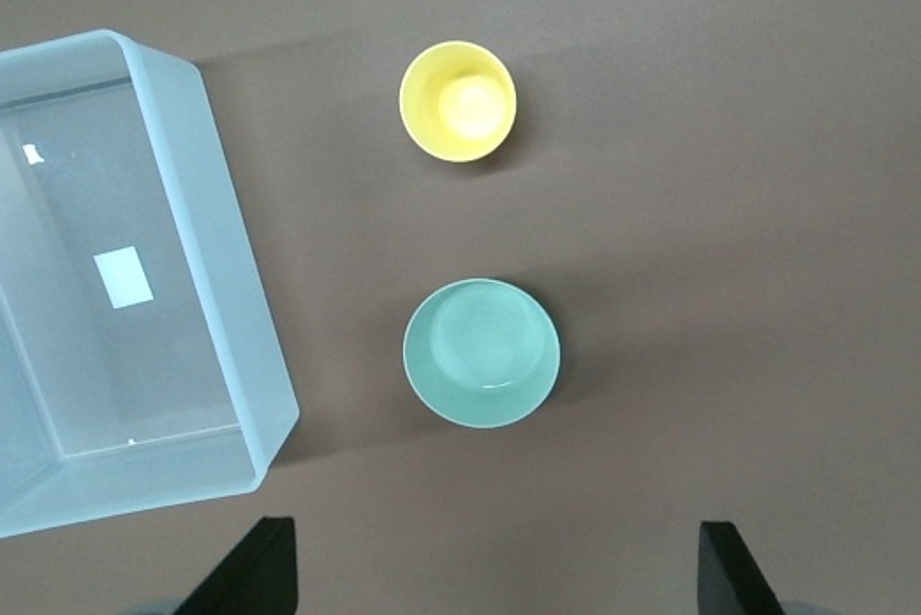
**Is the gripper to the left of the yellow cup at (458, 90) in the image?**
no

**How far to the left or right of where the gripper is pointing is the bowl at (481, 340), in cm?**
4.2 cm left

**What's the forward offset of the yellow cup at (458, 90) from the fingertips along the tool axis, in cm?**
37.4 cm

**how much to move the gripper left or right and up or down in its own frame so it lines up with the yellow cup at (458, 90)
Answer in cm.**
5.6 cm left / 17.0 cm up

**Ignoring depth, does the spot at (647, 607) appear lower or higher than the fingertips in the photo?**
lower

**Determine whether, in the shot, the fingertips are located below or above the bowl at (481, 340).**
below

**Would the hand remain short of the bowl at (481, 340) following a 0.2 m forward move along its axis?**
yes

